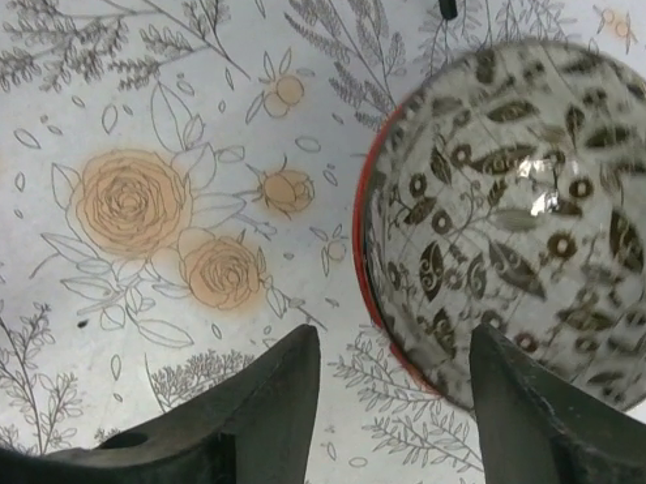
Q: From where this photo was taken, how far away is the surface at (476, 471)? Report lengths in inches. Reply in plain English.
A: Measured from the camera, the surface at (476, 471) is 9.2 in away.
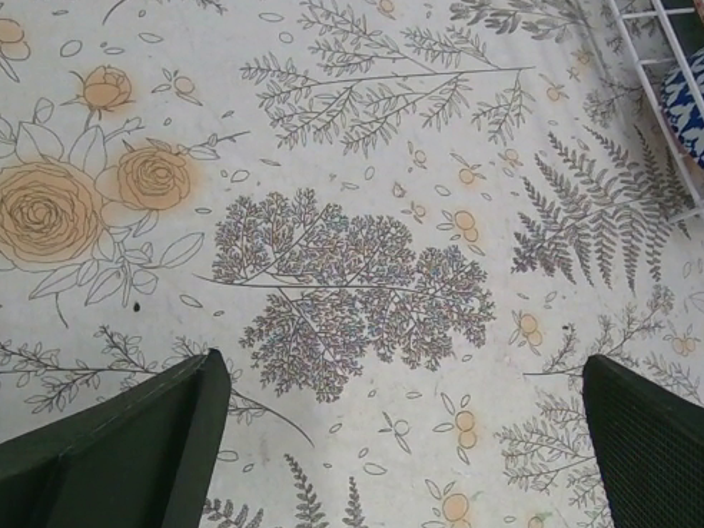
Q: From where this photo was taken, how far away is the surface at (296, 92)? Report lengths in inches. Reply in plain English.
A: Measured from the camera, the surface at (296, 92) is 11.1 in away.
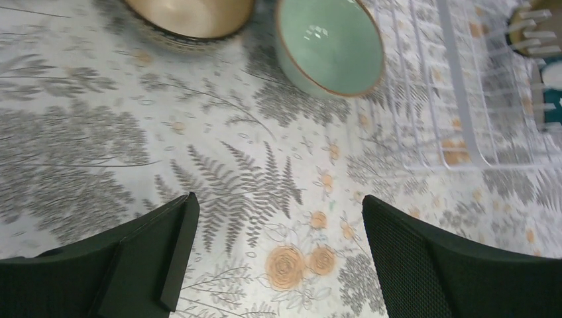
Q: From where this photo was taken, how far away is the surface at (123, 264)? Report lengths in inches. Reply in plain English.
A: Measured from the camera, the surface at (123, 264) is 3.1 in away.
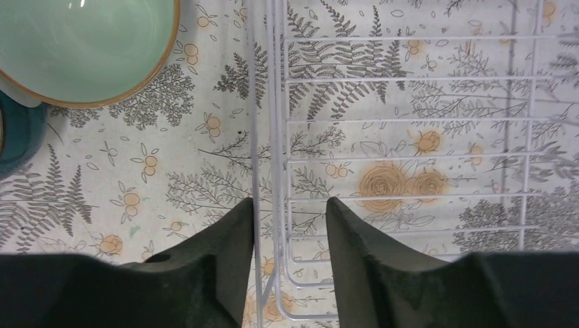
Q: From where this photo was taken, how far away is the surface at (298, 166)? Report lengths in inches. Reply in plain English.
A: Measured from the camera, the surface at (298, 166) is 9.9 in away.
